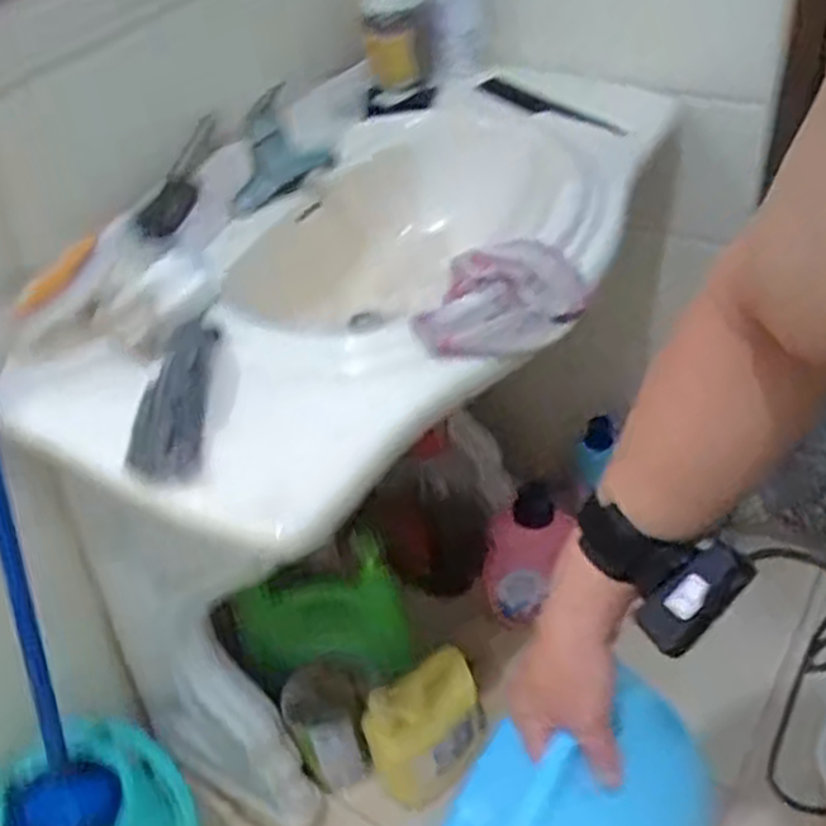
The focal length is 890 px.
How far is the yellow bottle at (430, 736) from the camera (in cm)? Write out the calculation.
Endpoints: (373, 768), (480, 698)
Physical size ~ 17.9 cm
Apparent size = sqrt((480 - 373)**2 + (768 - 698)**2) = 128 px
Depth = focal length * physical size / apparent size = 890 * 17.9 / 128 = 124.5 cm
